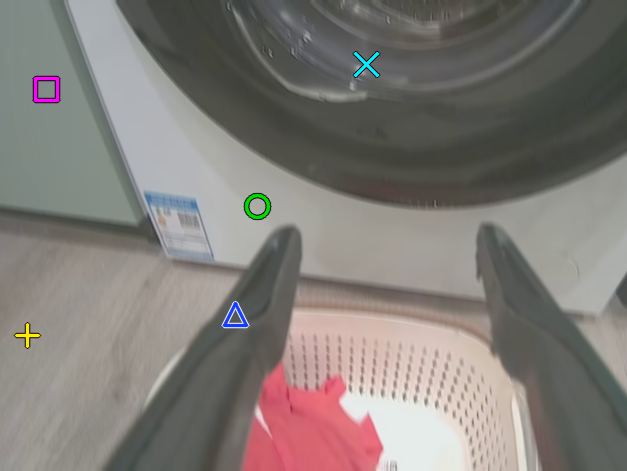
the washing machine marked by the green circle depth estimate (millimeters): 563
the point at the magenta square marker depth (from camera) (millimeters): 517
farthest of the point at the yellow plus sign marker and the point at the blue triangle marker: point at the yellow plus sign marker
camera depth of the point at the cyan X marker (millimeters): 400
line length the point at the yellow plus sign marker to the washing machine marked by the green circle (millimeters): 351
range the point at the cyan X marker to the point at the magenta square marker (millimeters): 345
